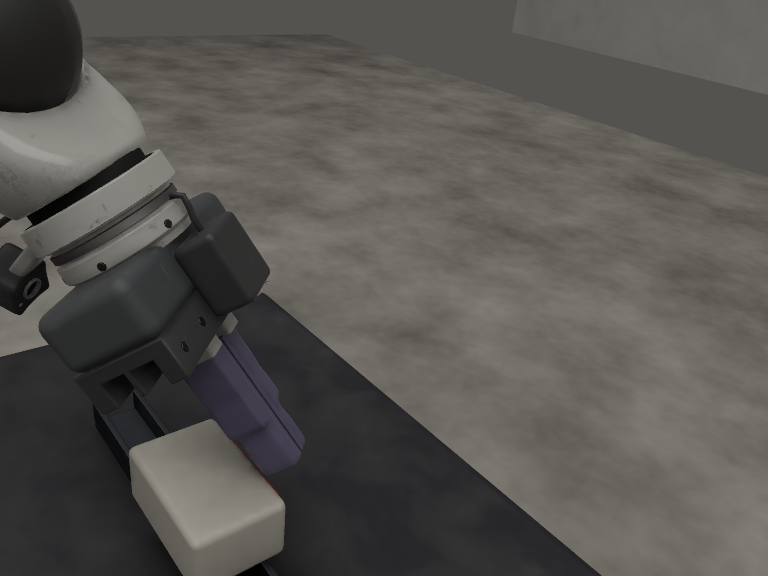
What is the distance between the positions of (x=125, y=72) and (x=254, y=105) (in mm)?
1073

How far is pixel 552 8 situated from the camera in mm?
8077

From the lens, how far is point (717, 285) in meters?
2.640

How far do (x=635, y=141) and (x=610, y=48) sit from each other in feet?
12.113

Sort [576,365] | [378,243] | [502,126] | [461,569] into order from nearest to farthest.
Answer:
[461,569] → [576,365] → [378,243] → [502,126]

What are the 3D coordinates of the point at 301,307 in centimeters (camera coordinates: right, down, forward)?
(-25.5, 6.0, 217.9)

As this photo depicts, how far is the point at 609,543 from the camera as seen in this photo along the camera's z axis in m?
1.454

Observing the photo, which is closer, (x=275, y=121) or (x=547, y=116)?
(x=275, y=121)

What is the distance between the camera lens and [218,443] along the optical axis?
377 mm

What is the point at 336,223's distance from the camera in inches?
109.90

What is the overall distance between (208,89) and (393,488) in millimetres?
4446

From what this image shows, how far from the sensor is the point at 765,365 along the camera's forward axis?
2.156 meters

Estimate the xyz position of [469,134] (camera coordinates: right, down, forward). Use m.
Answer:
(0.508, -0.913, 4.185)

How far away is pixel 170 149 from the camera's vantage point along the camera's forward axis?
3.384m

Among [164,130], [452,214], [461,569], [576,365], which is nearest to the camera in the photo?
[461,569]

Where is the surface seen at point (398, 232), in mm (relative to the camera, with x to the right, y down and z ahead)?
(57, -219, 2775)

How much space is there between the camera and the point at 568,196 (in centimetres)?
337.0

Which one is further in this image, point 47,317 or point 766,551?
point 766,551

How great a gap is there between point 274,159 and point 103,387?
3.219 meters

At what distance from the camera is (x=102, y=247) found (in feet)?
0.945

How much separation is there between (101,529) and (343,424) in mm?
167

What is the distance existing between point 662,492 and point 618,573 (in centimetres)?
29.5

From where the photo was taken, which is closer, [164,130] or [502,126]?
[164,130]
